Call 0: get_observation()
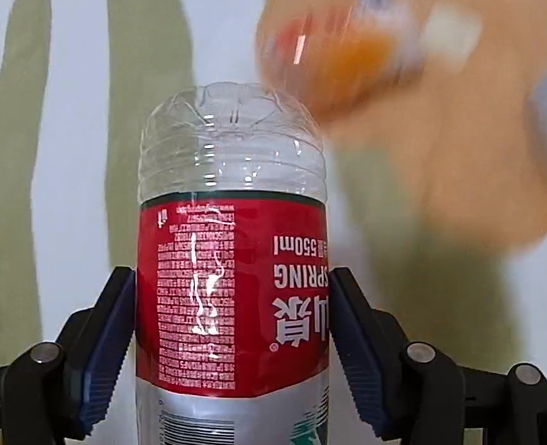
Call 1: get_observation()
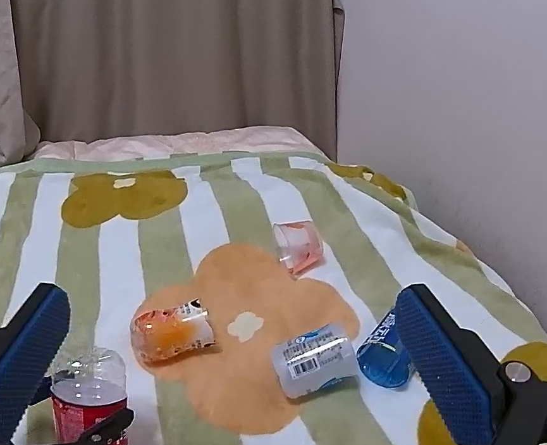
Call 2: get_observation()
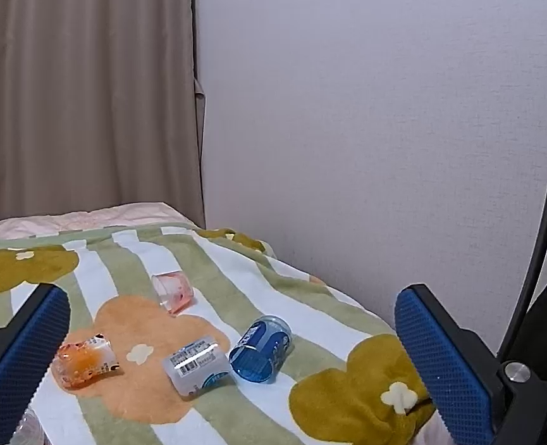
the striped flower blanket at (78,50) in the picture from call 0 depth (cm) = 28.8
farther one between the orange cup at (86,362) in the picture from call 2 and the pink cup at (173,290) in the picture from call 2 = pink cup
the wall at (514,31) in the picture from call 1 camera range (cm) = 51.6
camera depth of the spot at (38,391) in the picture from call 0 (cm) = 6.5
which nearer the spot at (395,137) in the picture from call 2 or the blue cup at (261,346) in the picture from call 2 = blue cup at (261,346) in the picture from call 2
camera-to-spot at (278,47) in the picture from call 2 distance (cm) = 92.7
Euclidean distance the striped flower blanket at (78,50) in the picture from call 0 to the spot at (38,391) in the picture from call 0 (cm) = 31.7
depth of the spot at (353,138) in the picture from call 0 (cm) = 21.8
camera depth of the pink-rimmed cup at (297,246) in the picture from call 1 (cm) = 54.7
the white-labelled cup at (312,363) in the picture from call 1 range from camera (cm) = 34.4
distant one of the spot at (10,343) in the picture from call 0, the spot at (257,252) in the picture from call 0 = spot at (10,343) in the picture from call 0
